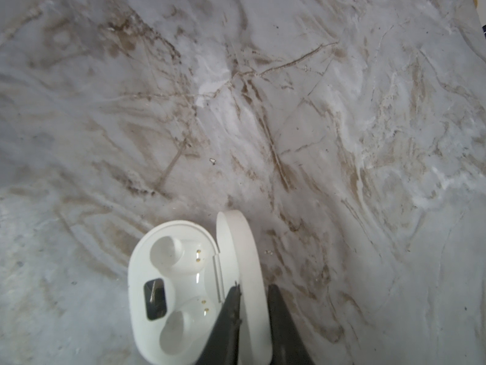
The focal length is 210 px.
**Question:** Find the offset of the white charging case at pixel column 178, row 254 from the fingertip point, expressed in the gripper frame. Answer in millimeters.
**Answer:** left by 36, then up by 11, then forward by 13

